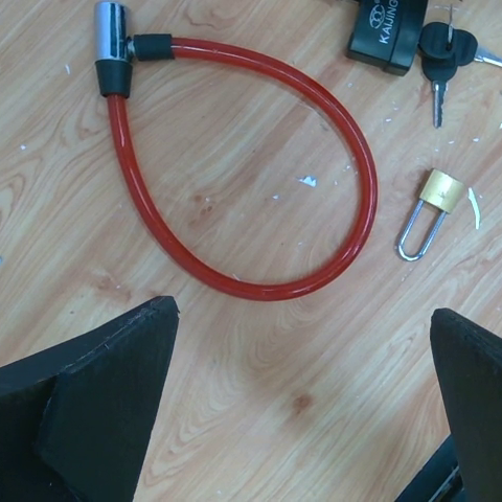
Taken left-right from the claw, the lock at x=383, y=42 is located 5.3 centimeters right.
Along where the gripper points, the separation between its tips and the lock at x=383, y=42 is 24.6 centimeters.
